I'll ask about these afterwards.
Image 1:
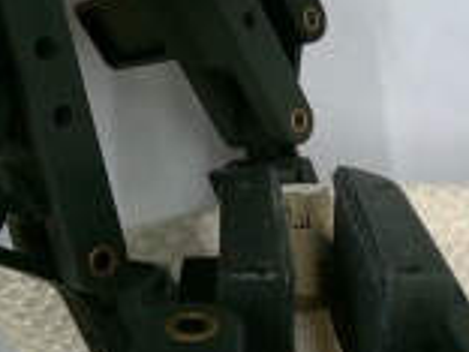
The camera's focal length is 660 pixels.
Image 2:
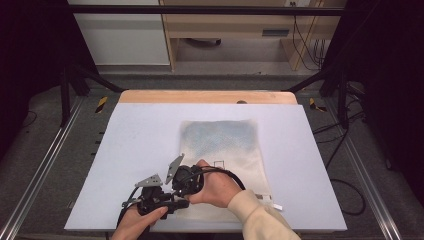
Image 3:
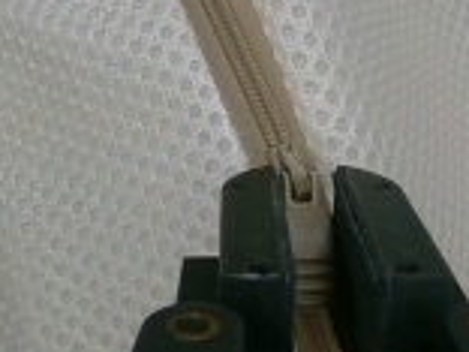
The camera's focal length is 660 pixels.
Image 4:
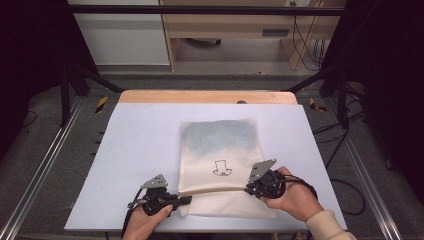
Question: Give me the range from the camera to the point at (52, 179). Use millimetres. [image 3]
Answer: 109 mm.

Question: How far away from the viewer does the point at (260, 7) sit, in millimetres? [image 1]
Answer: 142 mm.

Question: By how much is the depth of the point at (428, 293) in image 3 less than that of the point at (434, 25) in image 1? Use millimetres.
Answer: 113 mm.

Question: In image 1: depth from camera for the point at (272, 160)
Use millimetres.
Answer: 157 mm.

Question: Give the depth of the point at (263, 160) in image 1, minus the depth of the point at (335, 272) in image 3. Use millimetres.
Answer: 69 mm.

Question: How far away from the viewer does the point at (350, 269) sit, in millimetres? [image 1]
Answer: 86 mm.

